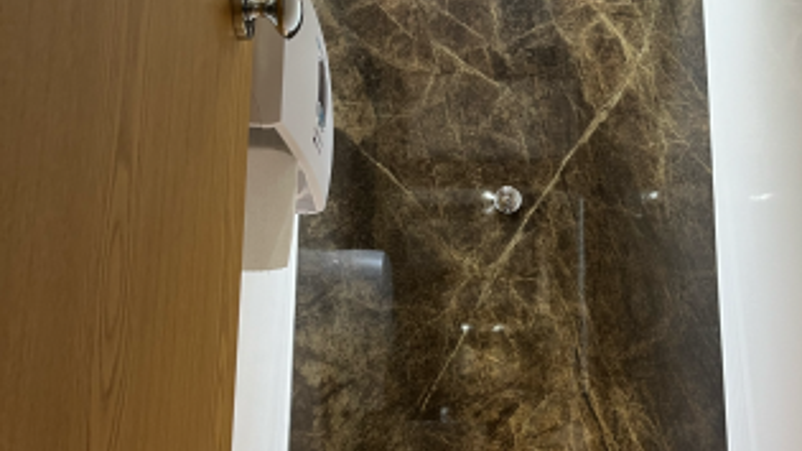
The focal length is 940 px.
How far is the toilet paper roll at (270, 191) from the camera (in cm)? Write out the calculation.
Edge pixels: (274, 128), (267, 270)
Physical span: about 20.2 cm
Apparent span = sqrt((274 - 267)^2 + (270 - 128)^2) = 142 px
Depth = focal length * physical span / apparent span = 940 * 20.2 / 142 = 133.7 cm
